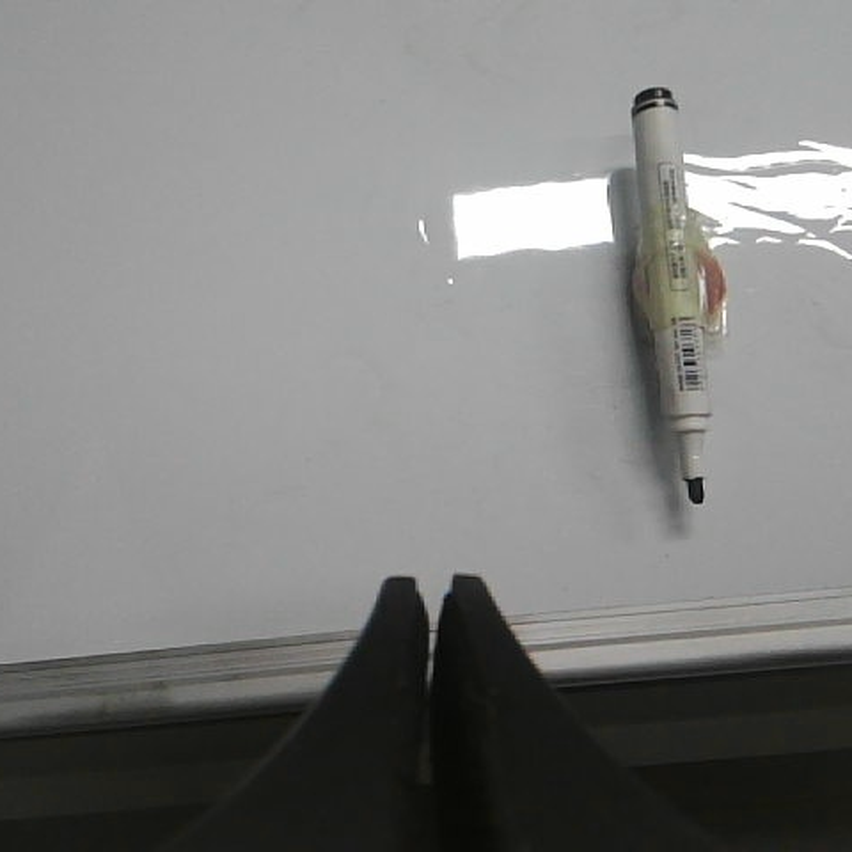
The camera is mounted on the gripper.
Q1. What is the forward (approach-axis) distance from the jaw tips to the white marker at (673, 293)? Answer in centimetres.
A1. 17.5

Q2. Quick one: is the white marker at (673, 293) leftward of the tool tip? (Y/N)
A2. N

